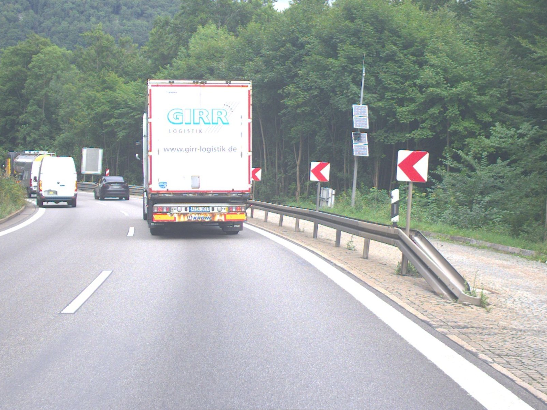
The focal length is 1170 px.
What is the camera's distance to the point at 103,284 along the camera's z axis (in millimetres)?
16941

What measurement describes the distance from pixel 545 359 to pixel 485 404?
275 centimetres

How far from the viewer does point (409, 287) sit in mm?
17071

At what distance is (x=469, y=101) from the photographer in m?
66.1

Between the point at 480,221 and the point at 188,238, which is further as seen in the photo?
the point at 480,221

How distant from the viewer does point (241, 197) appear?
2825 centimetres

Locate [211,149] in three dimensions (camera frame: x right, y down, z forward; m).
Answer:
(-1.49, -1.32, 28.08)

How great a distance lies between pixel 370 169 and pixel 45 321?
201 feet

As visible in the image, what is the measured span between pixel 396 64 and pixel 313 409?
61765 mm

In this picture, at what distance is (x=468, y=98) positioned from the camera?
217 ft

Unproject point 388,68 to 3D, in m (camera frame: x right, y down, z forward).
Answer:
(6.73, -7.91, 68.27)

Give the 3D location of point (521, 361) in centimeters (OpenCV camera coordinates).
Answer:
(218, 137, 1032)

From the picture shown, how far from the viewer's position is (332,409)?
7913 mm

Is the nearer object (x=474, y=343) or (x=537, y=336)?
(x=474, y=343)

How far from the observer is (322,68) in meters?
72.4

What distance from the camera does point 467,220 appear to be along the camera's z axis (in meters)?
47.3

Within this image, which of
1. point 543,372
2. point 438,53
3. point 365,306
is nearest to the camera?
point 543,372

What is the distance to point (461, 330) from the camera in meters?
12.4

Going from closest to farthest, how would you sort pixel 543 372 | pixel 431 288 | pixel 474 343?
1. pixel 543 372
2. pixel 474 343
3. pixel 431 288

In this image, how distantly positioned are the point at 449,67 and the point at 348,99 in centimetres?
641

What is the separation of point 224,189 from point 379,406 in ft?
66.1

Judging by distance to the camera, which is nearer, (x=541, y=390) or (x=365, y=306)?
(x=541, y=390)

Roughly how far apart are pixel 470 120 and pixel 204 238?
126 ft
